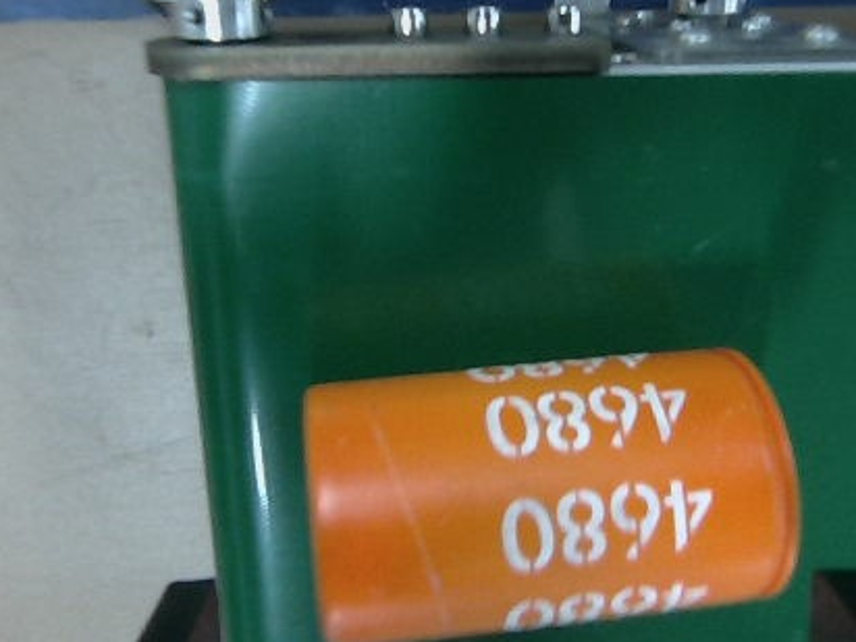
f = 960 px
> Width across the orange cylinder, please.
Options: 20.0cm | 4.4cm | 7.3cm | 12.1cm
4.4cm
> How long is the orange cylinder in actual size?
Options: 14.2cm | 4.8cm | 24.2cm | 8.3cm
8.3cm
